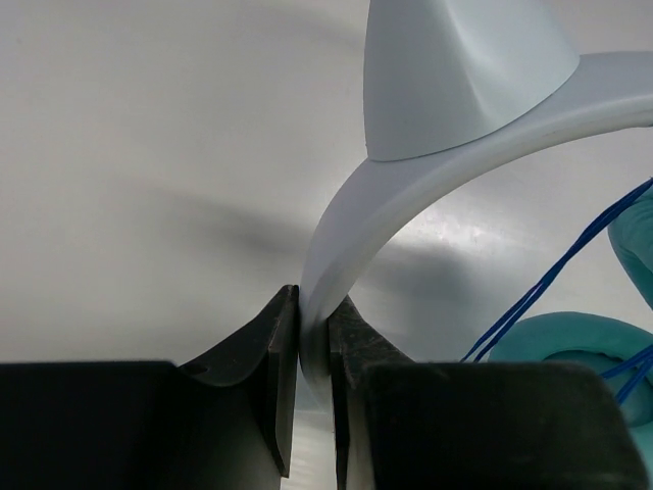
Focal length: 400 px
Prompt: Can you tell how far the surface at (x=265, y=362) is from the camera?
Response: Around 3.1 inches.

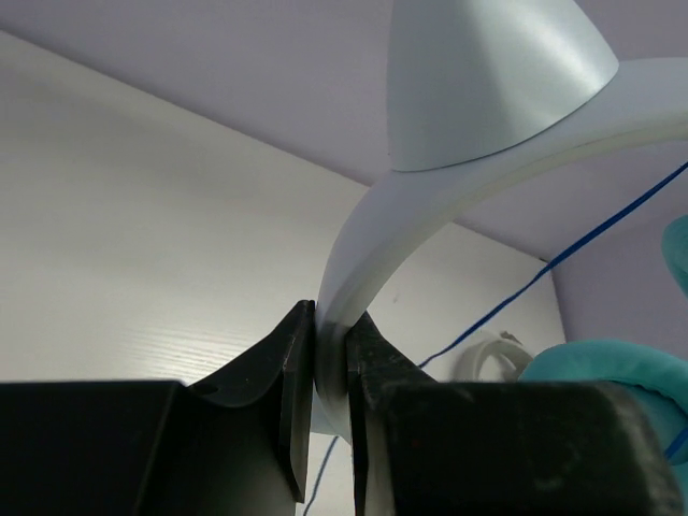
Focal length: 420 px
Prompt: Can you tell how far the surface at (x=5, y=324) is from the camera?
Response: Around 14.5 inches.

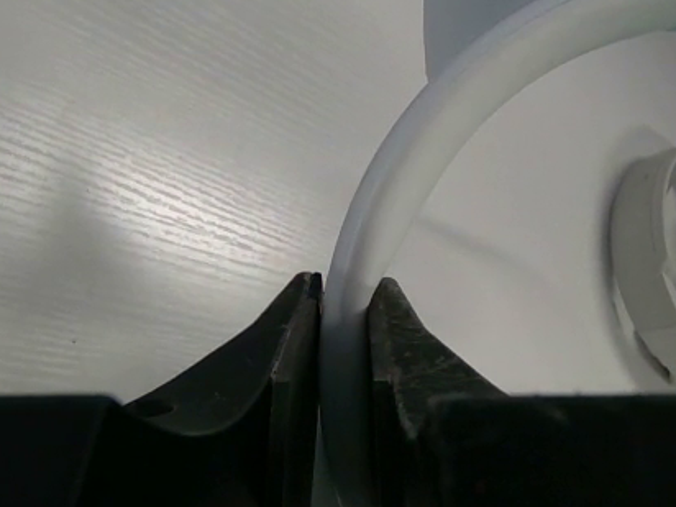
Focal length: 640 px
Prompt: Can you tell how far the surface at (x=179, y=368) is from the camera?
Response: Around 10.2 inches.

